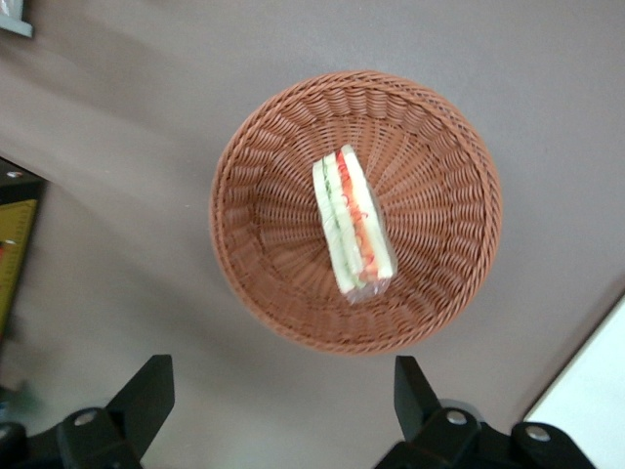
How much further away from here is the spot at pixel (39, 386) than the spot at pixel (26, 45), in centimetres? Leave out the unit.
12.5

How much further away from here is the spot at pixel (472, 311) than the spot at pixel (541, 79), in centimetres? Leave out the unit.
7.1

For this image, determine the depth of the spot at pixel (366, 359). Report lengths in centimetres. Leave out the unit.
48.3

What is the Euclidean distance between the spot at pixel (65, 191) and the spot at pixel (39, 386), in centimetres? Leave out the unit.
30.0

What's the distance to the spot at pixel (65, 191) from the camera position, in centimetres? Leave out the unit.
46.2

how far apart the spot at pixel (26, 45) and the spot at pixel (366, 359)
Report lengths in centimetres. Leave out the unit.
53.8

